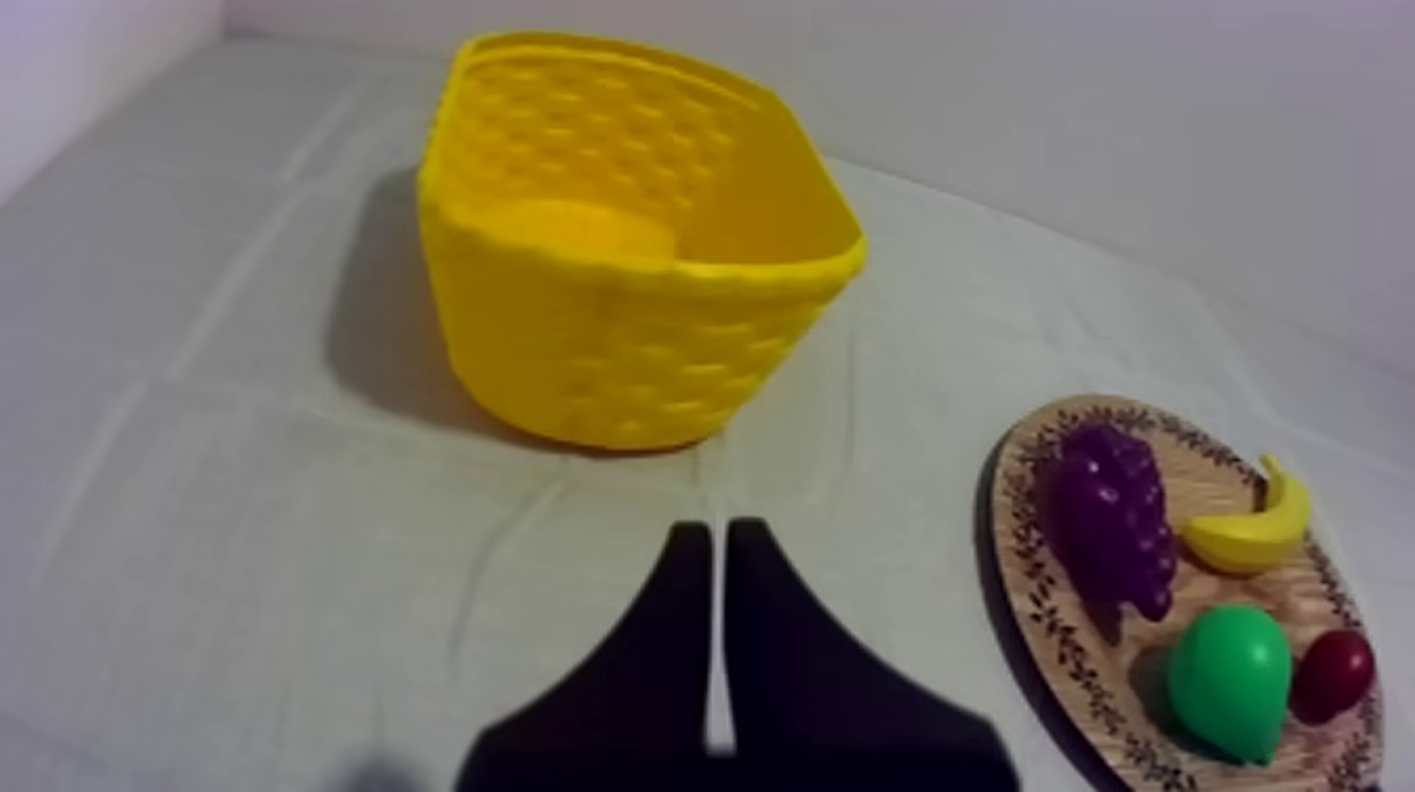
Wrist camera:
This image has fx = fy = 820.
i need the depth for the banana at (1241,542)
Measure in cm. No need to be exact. 41 cm.
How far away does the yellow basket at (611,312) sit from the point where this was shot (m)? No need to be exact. 0.31 m.
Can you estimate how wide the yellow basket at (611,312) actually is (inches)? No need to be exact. 7 in.
